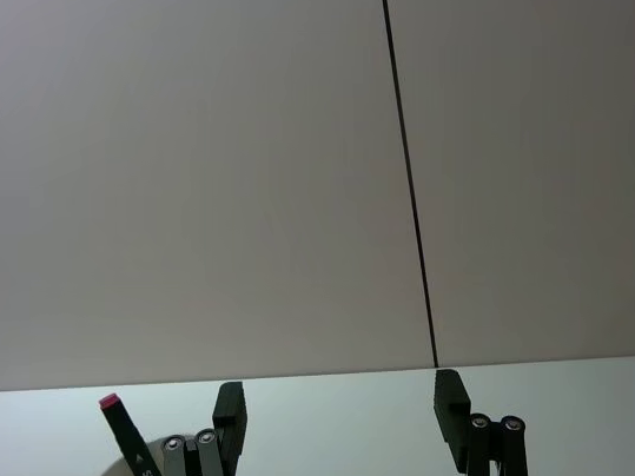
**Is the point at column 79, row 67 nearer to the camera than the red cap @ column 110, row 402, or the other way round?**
The red cap @ column 110, row 402 is closer.

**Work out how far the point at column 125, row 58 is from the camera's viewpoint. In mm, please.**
488 millimetres from the camera.

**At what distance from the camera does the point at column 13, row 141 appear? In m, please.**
Maybe 0.551 metres.

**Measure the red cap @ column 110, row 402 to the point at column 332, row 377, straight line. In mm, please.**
Close to 309 millimetres.

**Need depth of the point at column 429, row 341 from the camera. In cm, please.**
Roughly 54.0 centimetres.

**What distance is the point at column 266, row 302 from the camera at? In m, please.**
Roughly 0.564 metres.

